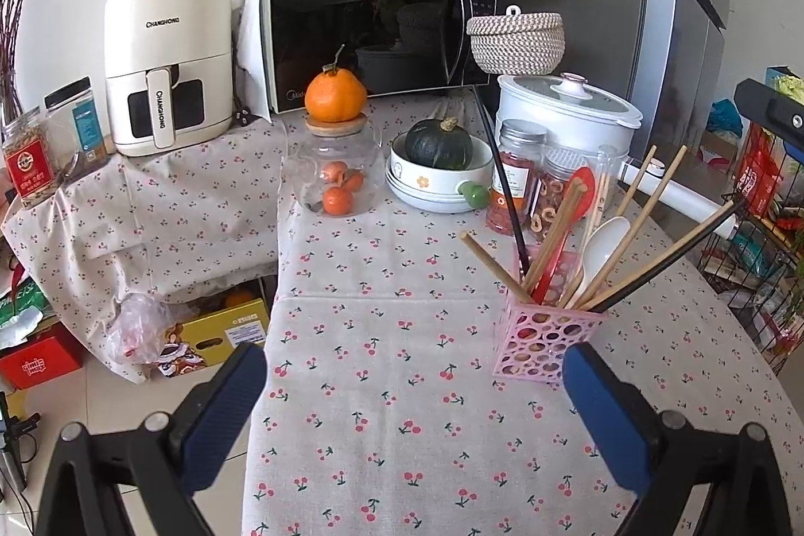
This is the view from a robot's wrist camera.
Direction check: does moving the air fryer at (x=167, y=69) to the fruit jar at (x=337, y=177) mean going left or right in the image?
right
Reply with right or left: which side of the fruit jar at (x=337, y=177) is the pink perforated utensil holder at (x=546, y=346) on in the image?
right
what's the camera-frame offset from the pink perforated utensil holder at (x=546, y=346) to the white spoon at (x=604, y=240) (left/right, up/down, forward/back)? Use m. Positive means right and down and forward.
(0.042, -0.087, -0.017)
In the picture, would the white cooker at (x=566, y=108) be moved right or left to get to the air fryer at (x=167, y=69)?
left
